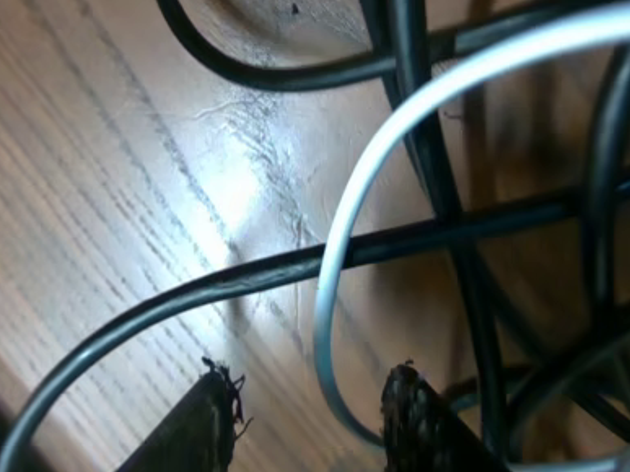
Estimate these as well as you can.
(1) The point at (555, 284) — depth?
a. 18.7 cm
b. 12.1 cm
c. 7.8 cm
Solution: b.
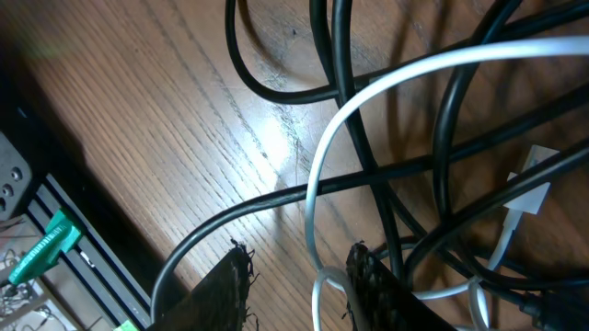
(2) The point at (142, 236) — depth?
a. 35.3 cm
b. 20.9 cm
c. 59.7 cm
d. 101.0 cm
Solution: b.
